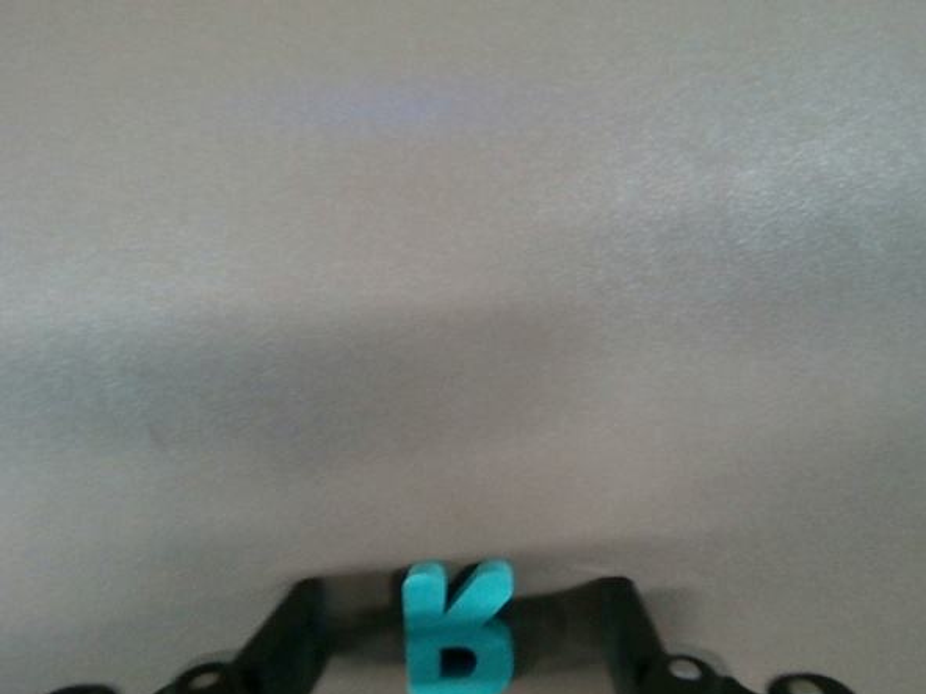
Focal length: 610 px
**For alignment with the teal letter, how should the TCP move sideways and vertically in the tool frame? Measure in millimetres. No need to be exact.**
0mm to the left and 7mm down.

